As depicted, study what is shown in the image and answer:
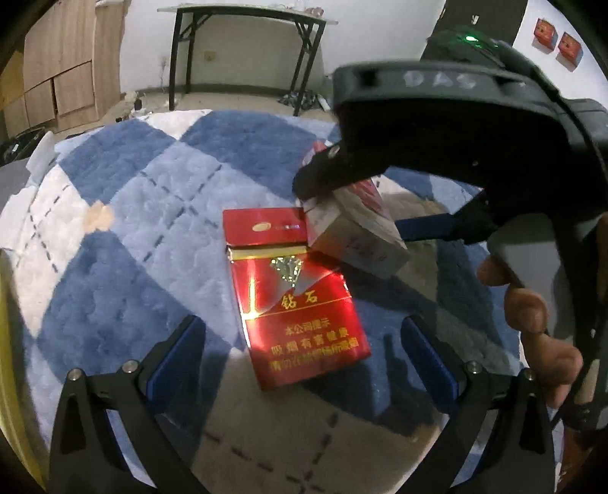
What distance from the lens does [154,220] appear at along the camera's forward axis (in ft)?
0.422

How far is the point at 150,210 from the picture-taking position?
0.132 meters

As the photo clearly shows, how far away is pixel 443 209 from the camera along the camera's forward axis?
21.7 cm

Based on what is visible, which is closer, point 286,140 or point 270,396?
point 270,396

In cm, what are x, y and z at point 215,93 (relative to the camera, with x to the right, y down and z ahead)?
(-65.9, -119.5, 138.1)

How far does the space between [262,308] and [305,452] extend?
78 millimetres

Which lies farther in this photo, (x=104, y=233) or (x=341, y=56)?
(x=341, y=56)

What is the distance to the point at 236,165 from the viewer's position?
0.561 feet

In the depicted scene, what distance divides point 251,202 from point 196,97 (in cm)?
173.6

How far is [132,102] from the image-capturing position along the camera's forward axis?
3.494ft

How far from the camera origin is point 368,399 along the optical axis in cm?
10.6

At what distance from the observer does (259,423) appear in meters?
0.089

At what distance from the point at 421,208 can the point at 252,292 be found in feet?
0.592

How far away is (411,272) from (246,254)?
4.65 inches

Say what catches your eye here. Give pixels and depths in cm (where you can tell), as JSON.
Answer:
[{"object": "wooden wardrobe", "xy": [57, 76]}, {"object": "black-legged table", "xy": [243, 10]}, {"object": "blue-and-white checked rug", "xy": [113, 266], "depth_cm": 10.6}, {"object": "red cigarette pack", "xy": [296, 300], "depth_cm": 10.7}]

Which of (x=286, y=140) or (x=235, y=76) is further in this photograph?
(x=235, y=76)

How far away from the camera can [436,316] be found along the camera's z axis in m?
0.144

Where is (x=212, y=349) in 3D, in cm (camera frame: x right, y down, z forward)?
(-4.5, 4.8, 10.3)
